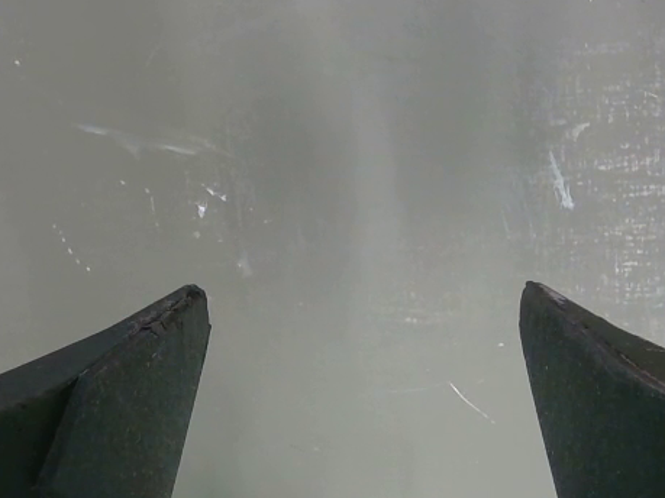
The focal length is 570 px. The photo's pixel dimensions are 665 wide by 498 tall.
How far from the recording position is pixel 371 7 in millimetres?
239

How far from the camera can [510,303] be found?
0.268m

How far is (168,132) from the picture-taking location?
0.863 feet

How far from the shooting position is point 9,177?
10.92 inches

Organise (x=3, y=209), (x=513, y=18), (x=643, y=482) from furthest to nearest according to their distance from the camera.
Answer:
(x=3, y=209), (x=513, y=18), (x=643, y=482)

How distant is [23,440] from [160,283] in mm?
217

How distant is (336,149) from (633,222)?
0.140 m

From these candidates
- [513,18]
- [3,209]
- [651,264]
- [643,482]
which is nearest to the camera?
[643,482]

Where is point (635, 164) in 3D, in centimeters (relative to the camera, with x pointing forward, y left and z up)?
(24.4, -13.5, 3.8)

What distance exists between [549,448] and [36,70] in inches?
10.32

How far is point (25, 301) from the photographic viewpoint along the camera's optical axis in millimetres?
295

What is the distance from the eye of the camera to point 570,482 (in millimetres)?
112

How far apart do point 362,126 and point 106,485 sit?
0.191 metres

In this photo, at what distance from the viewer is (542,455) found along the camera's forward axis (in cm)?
28.9

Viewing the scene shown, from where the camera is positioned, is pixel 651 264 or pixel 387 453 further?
pixel 387 453

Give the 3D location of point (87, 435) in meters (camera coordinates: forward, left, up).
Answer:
(0.088, 0.037, -0.028)

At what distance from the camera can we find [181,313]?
5.13 inches

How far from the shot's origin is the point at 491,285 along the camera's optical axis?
267 millimetres

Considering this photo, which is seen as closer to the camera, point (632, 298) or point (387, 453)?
point (632, 298)

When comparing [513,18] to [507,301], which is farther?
[507,301]

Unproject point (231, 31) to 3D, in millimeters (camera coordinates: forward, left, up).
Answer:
(248, 45, 96)

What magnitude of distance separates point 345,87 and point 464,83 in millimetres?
52

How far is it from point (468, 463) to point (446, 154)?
0.161 metres
